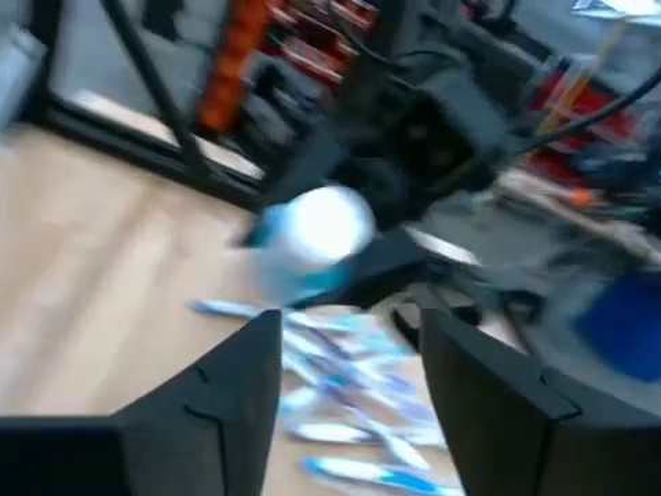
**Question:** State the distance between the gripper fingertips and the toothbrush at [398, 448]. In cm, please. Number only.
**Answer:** 30.7

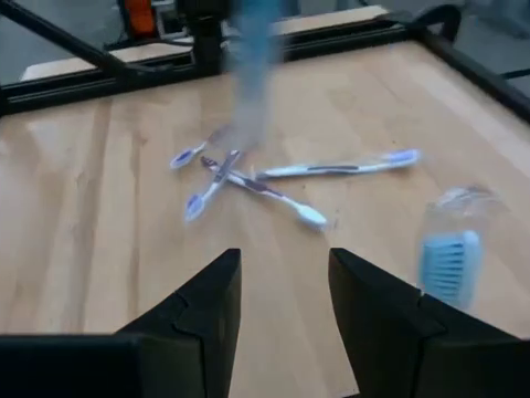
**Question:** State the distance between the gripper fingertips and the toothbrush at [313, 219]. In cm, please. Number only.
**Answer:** 25.8

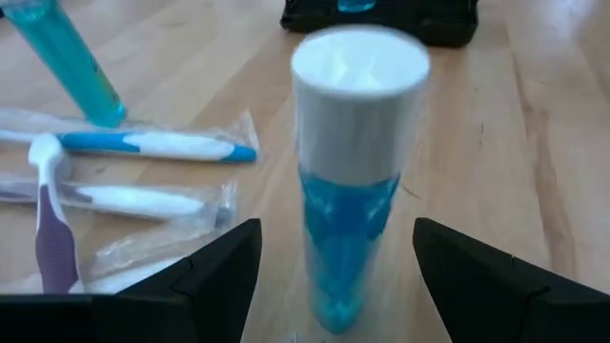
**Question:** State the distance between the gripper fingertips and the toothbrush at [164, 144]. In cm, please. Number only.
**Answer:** 10.6

